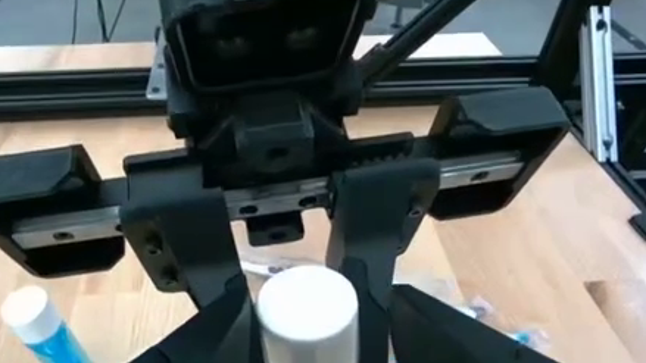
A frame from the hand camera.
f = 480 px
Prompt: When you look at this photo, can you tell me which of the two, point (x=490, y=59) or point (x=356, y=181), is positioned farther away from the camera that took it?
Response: point (x=490, y=59)

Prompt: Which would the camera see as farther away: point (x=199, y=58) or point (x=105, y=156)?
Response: point (x=105, y=156)

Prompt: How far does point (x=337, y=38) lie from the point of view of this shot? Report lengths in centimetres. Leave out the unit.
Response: 13.2

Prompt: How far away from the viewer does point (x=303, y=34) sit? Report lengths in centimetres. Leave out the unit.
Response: 12.6

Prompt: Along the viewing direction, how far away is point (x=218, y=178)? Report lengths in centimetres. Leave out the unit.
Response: 14.9

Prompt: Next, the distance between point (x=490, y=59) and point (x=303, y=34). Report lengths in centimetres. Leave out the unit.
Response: 52.7

